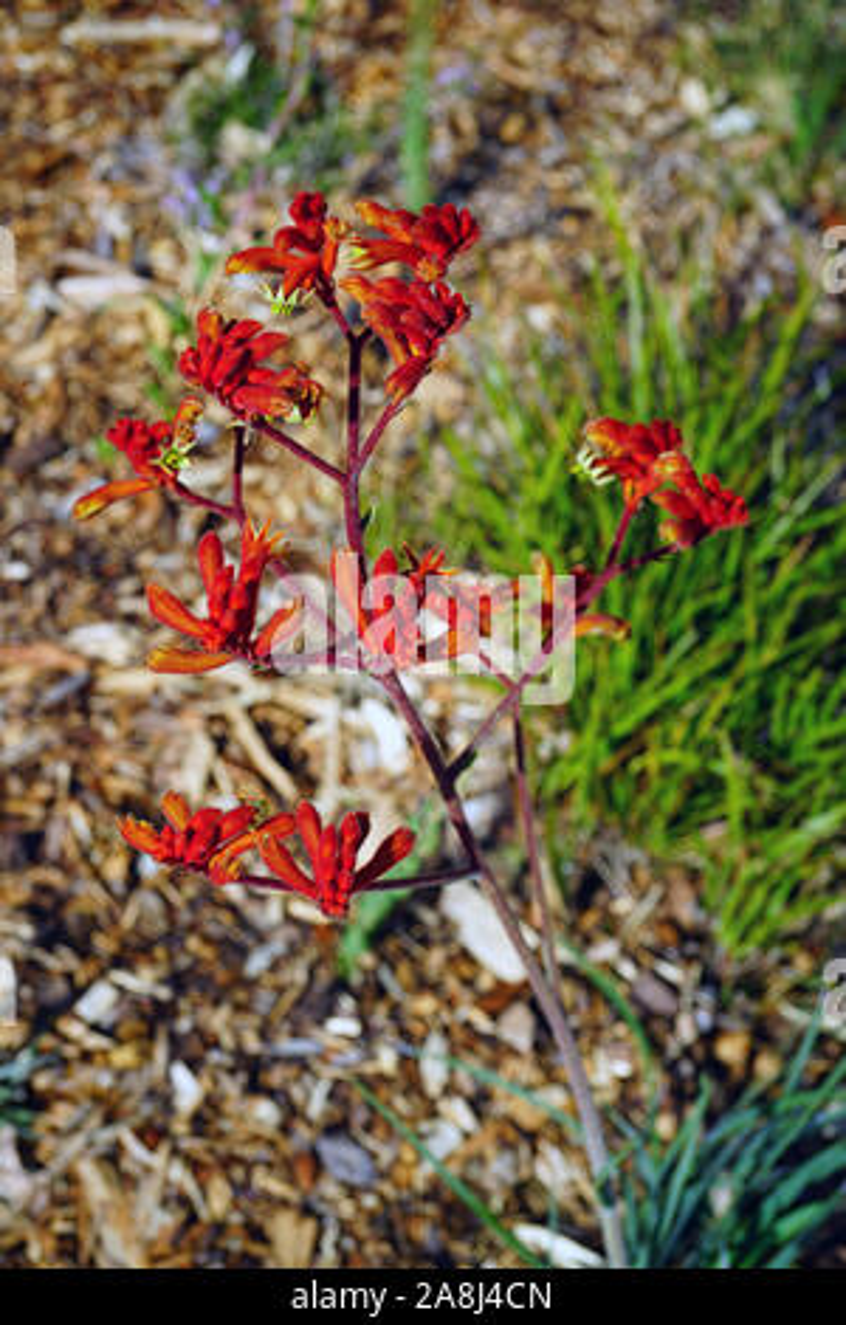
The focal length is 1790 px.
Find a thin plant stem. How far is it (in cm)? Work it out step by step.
Pixel: (528, 968)
Opposite edges: (393, 675), (624, 1261)
Span in pixels = √((624 - 393)² + (1261 - 675)²) = 630 px
Physical span ≈ 24.1 cm
Distance = focal length · physical span / span in pixels = 1790 · 24.1 / 630 = 68.5 cm
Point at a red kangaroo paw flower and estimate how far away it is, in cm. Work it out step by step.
Pixel: (661, 477)
Opposite edges: (587, 424), (731, 525)
Span in pixels = √((731 - 587)² + (525 - 424)²) = 176 px
Physical span ≈ 5.6 cm
Distance = focal length · physical span / span in pixels = 1790 · 5.6 / 176 = 57.0 cm
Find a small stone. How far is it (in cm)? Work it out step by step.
Pixel: (480, 931)
Opposite edges: (452, 886), (517, 982)
Span in pixels = √((517 - 452)² + (982 - 886)²) = 116 px
Physical span ≈ 5.8 cm
Distance = focal length · physical span / span in pixels = 1790 · 5.8 / 116 = 89.5 cm
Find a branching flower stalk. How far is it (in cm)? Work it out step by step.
Pixel: (382, 582)
Opposite edges: (314, 193), (610, 1258)
Span in pixels = √((610 - 314)² + (1258 - 193)²) = 1105 px
Physical span ≈ 34.3 cm
Distance = focal length · physical span / span in pixels = 1790 · 34.3 / 1105 = 55.6 cm
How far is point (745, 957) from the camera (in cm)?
91.6
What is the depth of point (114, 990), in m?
0.84
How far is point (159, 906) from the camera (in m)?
0.87
